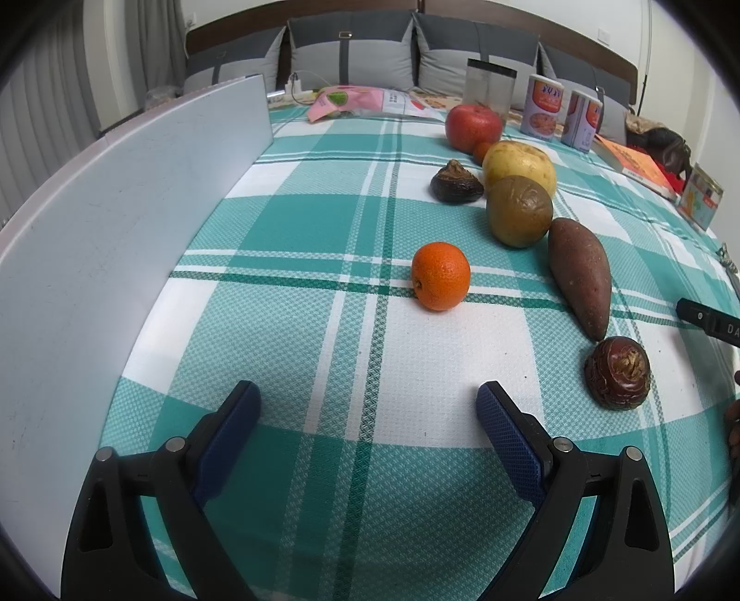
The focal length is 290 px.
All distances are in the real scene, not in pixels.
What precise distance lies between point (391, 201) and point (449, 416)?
161mm

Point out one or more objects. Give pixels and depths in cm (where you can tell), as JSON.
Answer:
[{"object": "pink packet", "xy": [352, 100], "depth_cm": 35.1}, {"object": "dark shrivelled fruit", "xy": [457, 183], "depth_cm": 19.0}, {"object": "dark wrinkled fruit", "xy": [618, 372]}, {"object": "red apple", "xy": [472, 126], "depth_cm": 24.9}, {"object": "small orange fruit", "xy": [482, 151]}, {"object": "brown-green fruit", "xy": [520, 211], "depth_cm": 14.8}]

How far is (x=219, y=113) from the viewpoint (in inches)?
7.27

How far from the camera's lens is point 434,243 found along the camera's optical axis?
5.15 inches

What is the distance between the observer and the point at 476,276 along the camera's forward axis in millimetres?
156

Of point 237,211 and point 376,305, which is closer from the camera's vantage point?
point 376,305

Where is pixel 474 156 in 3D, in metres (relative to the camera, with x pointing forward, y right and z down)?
(0.260, 0.116, -0.161)

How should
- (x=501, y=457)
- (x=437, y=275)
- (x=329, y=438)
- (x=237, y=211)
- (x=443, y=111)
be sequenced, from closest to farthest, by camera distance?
(x=501, y=457), (x=329, y=438), (x=437, y=275), (x=237, y=211), (x=443, y=111)

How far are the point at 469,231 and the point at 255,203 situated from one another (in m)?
0.169

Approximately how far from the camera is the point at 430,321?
13.8cm

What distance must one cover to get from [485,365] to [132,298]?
197mm

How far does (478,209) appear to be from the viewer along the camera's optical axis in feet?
0.663

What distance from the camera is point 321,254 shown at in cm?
17.0

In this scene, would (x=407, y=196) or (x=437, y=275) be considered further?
(x=407, y=196)

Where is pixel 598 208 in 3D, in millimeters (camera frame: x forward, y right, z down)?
(224, 256, -108)

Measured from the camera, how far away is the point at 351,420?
0.108 m

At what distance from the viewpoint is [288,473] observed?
9.4 centimetres

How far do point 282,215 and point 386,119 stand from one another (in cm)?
29.4
